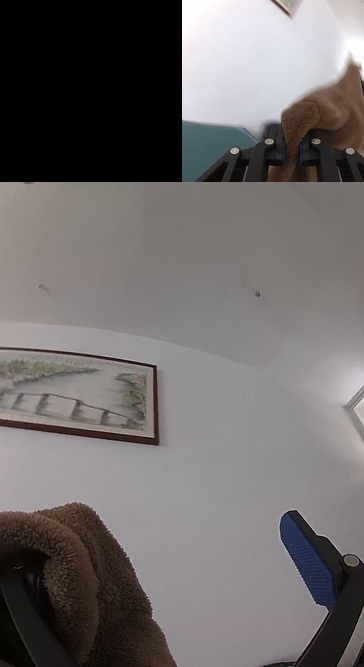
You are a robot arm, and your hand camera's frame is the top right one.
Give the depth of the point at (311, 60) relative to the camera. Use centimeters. 139.7 cm
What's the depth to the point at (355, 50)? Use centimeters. 226.6 cm
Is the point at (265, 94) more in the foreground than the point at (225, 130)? no
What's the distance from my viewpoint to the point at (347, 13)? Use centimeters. 133.0 cm
